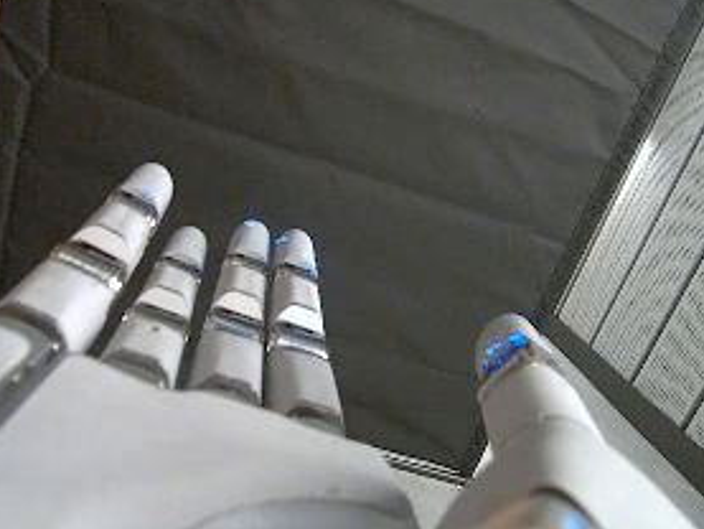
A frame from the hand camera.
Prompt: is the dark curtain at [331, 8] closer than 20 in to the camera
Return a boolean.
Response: False

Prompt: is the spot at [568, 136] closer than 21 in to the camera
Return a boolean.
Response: False

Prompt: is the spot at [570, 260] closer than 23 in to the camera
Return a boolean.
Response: False

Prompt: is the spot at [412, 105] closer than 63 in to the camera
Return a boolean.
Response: True

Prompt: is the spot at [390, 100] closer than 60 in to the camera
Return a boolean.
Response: True

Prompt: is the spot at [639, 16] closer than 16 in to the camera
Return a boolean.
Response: False

